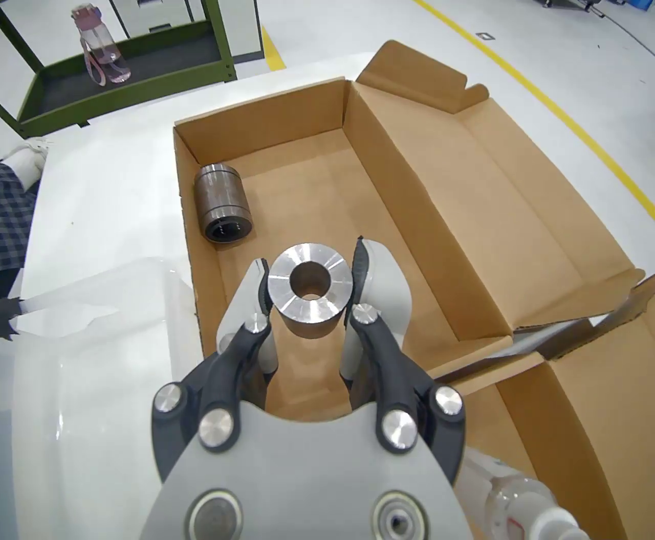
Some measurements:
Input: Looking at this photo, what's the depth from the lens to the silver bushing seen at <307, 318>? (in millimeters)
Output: ~101mm.
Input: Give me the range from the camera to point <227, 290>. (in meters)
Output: ~0.255m.
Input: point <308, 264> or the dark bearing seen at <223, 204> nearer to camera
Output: Point <308, 264>.
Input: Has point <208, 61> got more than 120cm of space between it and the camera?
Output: No.
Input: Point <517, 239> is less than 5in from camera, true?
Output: No.
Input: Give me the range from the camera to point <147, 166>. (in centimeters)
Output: ~34.0cm.
